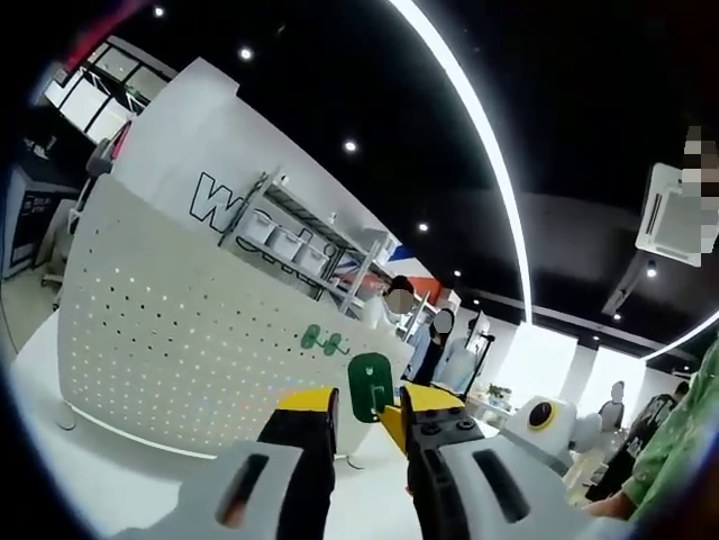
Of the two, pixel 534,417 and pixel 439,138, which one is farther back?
pixel 439,138
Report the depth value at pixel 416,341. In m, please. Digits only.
2.42
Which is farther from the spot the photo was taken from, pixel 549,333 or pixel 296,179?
pixel 549,333
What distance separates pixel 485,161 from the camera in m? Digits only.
2.00
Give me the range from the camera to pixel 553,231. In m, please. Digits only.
2.21
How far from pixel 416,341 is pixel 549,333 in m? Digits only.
4.30
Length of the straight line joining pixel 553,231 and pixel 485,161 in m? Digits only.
1.26
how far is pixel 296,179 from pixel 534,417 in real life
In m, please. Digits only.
2.99
